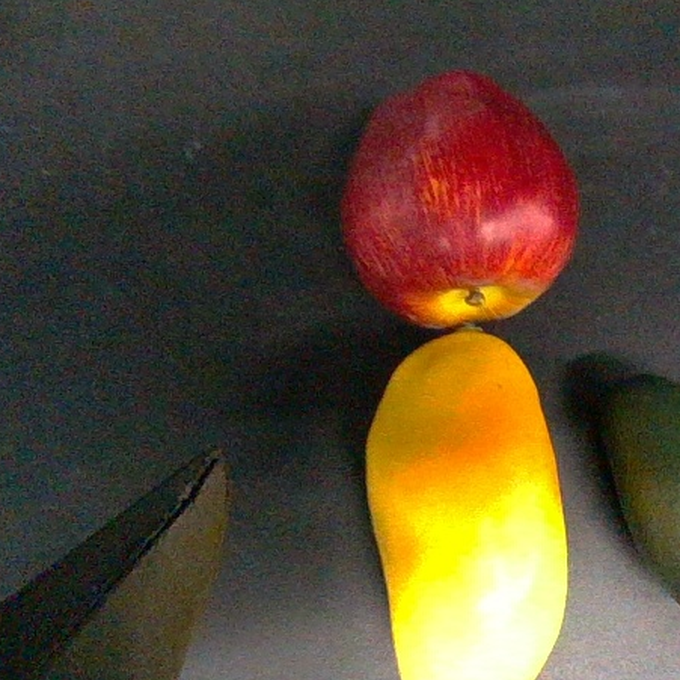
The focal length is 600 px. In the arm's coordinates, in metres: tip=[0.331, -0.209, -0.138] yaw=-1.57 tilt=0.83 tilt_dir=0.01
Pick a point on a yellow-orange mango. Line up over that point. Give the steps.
Yellow-orange mango: pixel (468, 517)
Going straight down, the gripper lands at: (442, 482)
Offset right in the picture ≈ 0.007 m
Offset up in the picture ≈ -0.009 m
Picture right, in the arm's axes = (cos(yaw), sin(yaw)) = (cos(-1.57), sin(-1.57)) = (0.001, -1.000)
Picture up, in the arm's axes = (-sin(yaw), cos(yaw)) = (1.000, 0.001)
Move = offset right × picture right + offset up × picture up = 0.007 × (0.001, -1.000) + (-0.009) × (1.000, 0.001) = (-0.009, -0.007) m
Goal = tip + move = (0.331, -0.209) + (-0.009, -0.007) = (0.322, -0.216) m
Distance to move = √((-0.009)² + (-0.007)²) = 0.011 m
Already lined up (within 0.02 m)? 0.011 < 0.02, so yes
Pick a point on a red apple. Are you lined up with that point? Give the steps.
Red apple: pixel (459, 199)
Going straight down, the gripper lands at: (442, 482)
Offset right in the picture ≈ 0.003 m
Offset up in the picture ≈ 0.076 m
Picture right, in the arm's axes = (cos(yaw), sin(yaw)) = (cos(-1.57), sin(-1.57)) = (0.001, -1.000)
Picture up, in the arm's axes = (-sin(yaw), cos(yaw)) = (1.000, 0.001)
Move = offset right × picture right + offset up × picture up = 0.003 × (0.001, -1.000) + 0.076 × (1.000, 0.001) = (0.076, -0.003) m
Goal = tip + move = (0.331, -0.209) + (0.076, -0.003) = (0.407, -0.212) m
Distance to move = √(0.076² + (-0.003)²) = 0.076 m
Lined up (within 0.02 m)? 0.076 ≥ 0.02, so no
